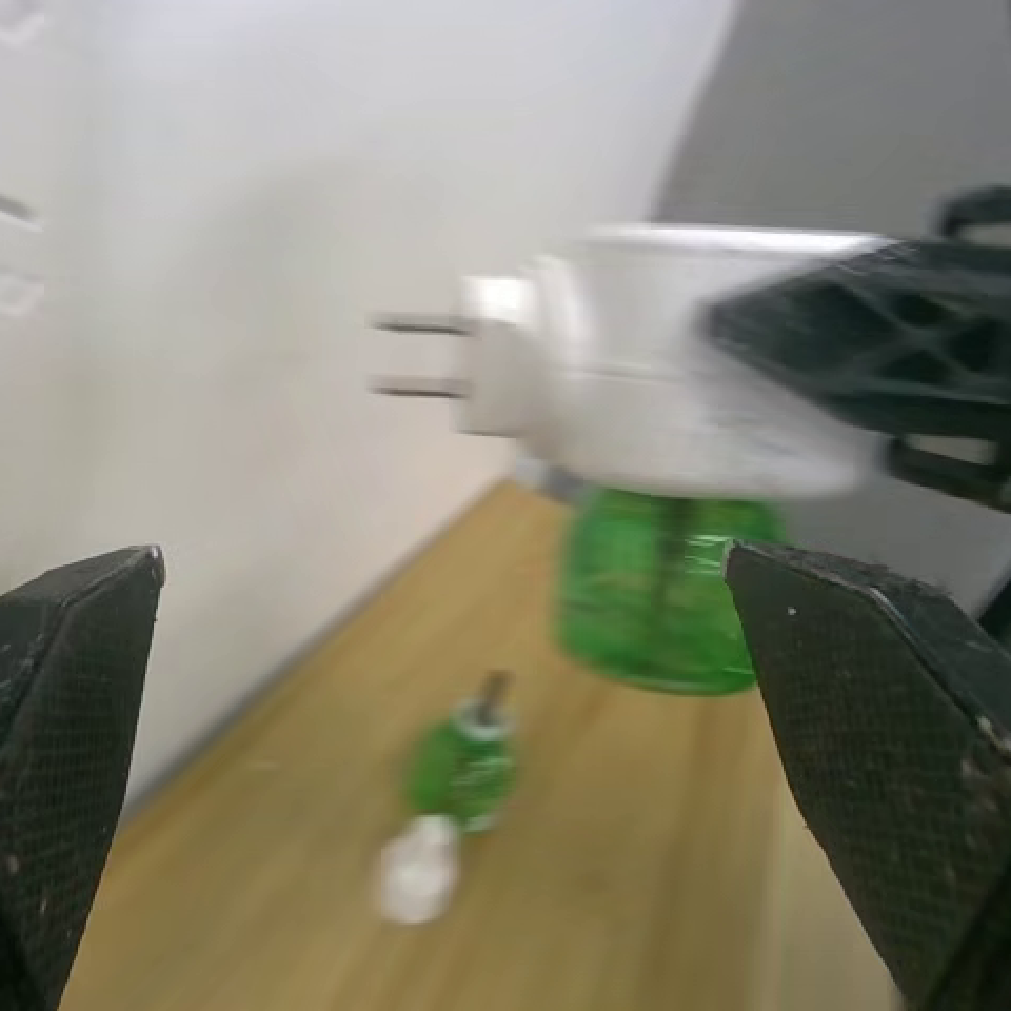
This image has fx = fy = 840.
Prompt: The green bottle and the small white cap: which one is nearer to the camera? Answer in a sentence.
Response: Of the green bottle and the small white cap, the camera is closer to the green bottle.

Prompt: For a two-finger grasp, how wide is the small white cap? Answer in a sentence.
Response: The span of the small white cap from edge to edge is 3.0 cm.

